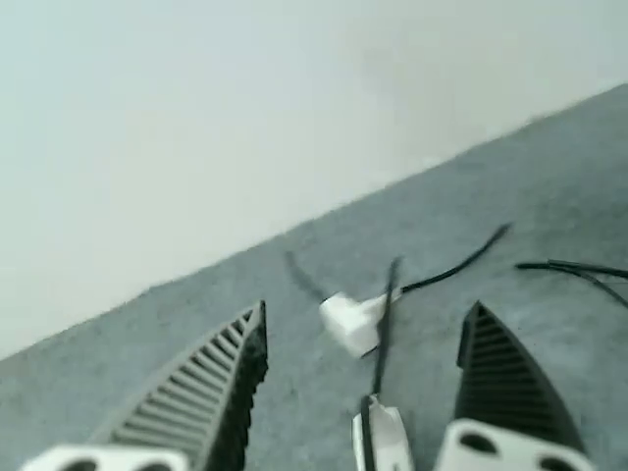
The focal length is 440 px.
Please tell me the depth of the pale wall at (197,118) as seen from the camera. (in m)
0.438 m.
What distance is the surface at (130,86) from the camera at, in m?
0.410 m.
What's the depth to the surface at (233,293), in m?
0.449 m.
Tell me the distance from the viewpoint to the surface at (22,47). (in m)
0.376 m.
Roughly how far is the surface at (233,293) from the pale wall at (197,118) in the actual scene, in m?
0.178 m.
What is the distance between the camera and the surface at (560,147), in m?
0.483 m.
